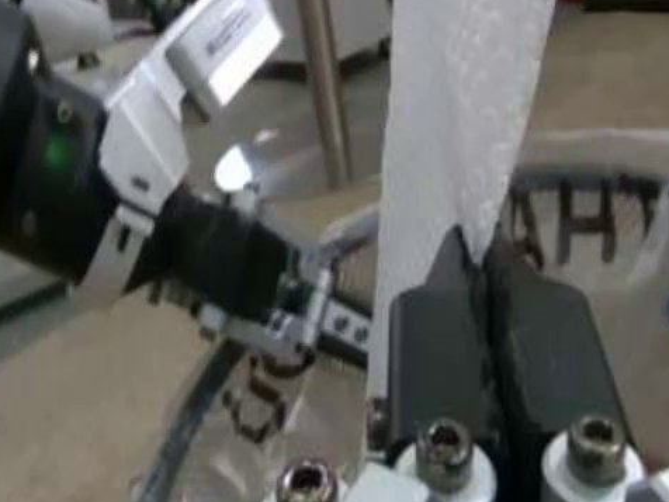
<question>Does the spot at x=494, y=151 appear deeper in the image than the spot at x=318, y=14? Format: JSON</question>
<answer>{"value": false}</answer>
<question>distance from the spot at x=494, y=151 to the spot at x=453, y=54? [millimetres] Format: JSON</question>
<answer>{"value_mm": 22}</answer>
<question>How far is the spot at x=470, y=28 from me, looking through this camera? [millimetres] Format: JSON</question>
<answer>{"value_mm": 129}</answer>
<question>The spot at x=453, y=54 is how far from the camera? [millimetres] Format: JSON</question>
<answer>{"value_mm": 137}</answer>
